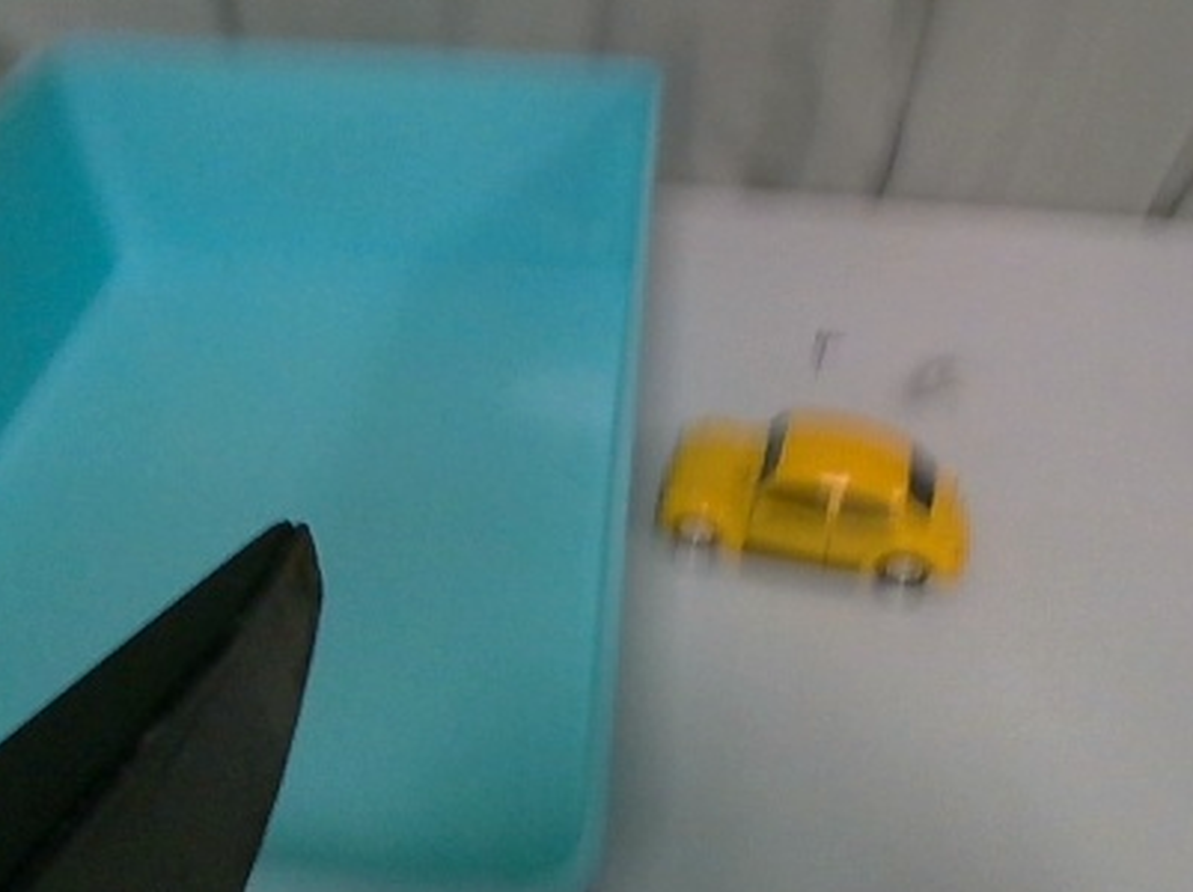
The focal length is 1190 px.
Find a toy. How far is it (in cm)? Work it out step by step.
Location: (828, 489)
Endpoints: (670, 462), (965, 517)
Size in the image = sqrt((965 - 670)**2 + (517 - 462)**2) = 300 px
True size ~ 10.1 cm
Distance = focal length * true size / size in the image = 1190 * 10.1 / 300 = 40.1 cm
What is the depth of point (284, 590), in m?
0.092
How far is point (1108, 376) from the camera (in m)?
0.496
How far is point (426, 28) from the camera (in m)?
0.519
